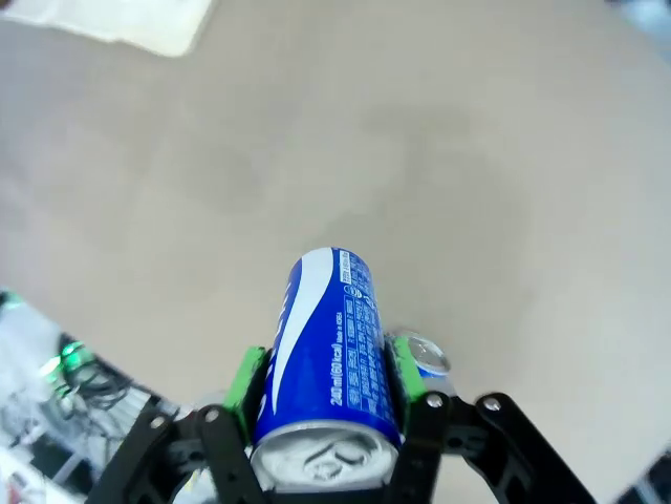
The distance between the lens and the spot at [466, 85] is 27.5 cm.
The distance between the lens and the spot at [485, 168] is 29.4 cm.
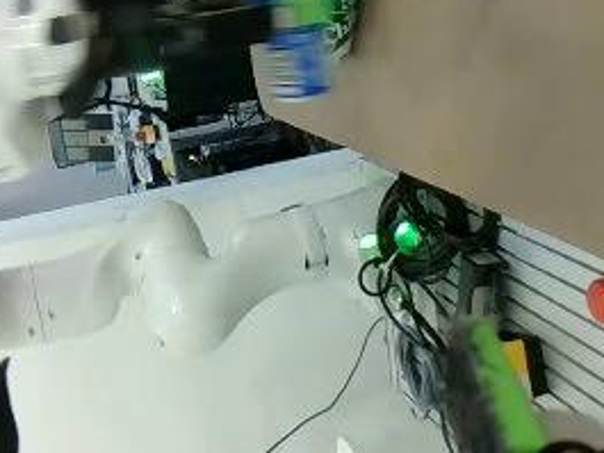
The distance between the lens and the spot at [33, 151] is 62.7 cm.
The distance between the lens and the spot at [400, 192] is 108.6 cm.
